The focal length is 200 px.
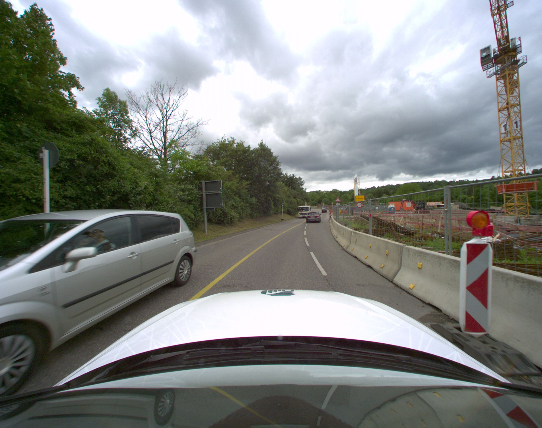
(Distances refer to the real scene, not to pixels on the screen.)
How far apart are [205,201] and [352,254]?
10.4m

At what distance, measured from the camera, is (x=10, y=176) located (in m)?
4.86

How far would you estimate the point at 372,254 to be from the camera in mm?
5772

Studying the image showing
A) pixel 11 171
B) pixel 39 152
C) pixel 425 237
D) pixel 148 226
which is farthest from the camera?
pixel 425 237

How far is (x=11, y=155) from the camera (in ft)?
16.9

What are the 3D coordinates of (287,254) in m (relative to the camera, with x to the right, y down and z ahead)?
(0.46, 1.50, 7.39)

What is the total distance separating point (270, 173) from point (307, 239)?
681 inches

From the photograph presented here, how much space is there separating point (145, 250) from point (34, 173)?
474 cm

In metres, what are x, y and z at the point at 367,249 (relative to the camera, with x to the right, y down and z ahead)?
(2.84, 1.13, 6.26)

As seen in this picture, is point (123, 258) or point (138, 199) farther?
point (138, 199)

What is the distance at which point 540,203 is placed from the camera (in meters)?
60.5

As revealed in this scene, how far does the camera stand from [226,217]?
693 inches

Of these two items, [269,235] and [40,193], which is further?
[269,235]

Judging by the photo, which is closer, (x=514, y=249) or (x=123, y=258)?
(x=123, y=258)

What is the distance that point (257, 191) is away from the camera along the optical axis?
25.8 m

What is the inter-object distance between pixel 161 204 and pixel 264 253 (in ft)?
19.2

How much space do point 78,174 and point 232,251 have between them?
5.61m

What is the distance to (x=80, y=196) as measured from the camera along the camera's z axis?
6.59 meters

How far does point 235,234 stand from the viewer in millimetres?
14247

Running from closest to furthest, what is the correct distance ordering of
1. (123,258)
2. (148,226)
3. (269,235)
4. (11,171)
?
(123,258), (148,226), (11,171), (269,235)

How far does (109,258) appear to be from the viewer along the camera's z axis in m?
2.68

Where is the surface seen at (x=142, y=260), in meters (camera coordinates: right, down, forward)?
(-2.05, 0.73, 3.13)

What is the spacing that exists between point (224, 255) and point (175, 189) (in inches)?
269
